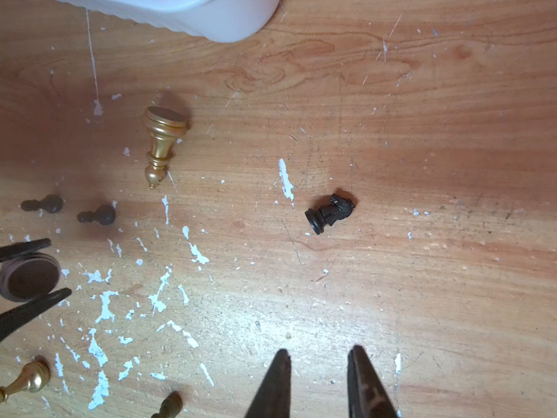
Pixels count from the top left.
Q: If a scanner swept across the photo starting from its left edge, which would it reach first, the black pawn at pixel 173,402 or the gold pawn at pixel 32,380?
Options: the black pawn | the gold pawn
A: the gold pawn
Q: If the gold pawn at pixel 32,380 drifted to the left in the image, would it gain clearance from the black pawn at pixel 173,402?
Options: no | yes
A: yes
